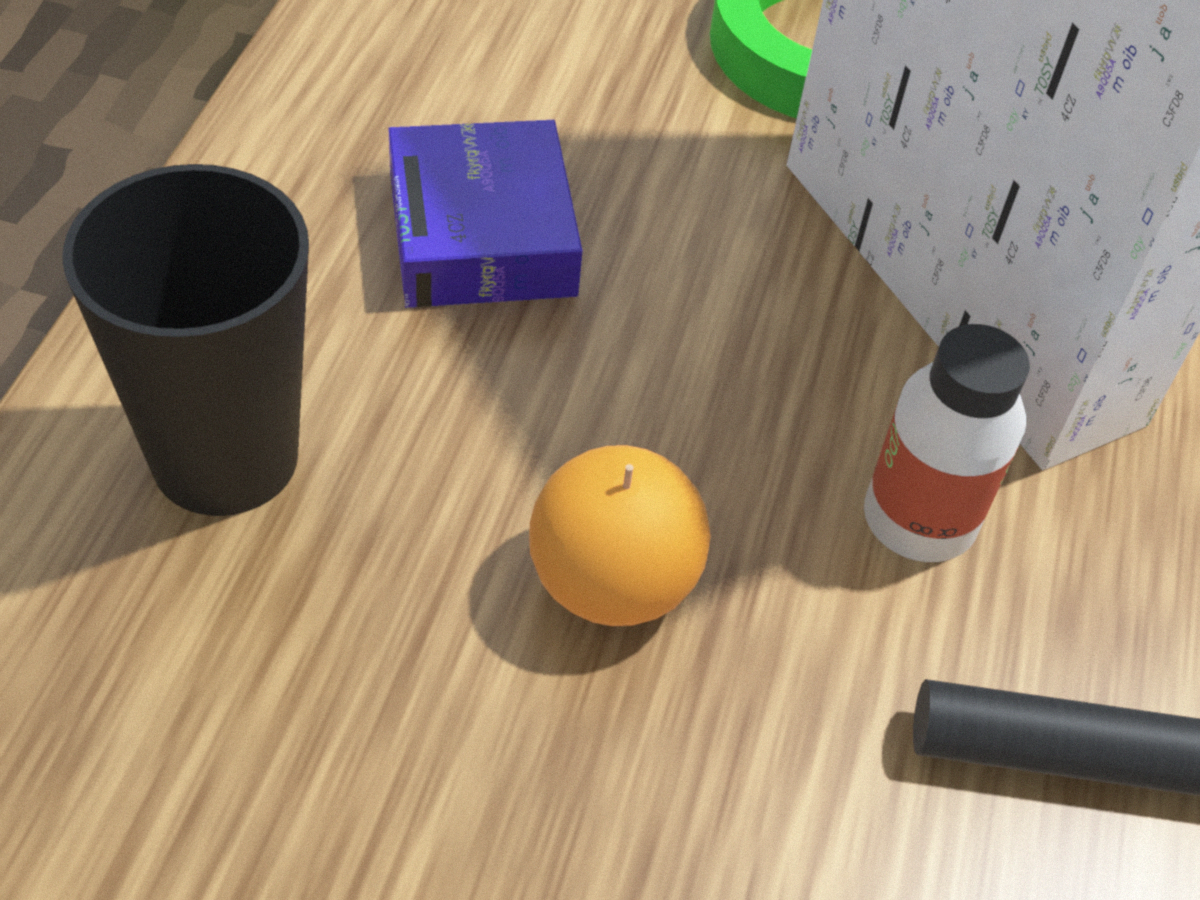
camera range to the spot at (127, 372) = 50.3 cm
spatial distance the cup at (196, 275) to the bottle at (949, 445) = 26.2 cm
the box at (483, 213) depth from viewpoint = 63.5 cm
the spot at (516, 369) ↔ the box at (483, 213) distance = 6.5 cm
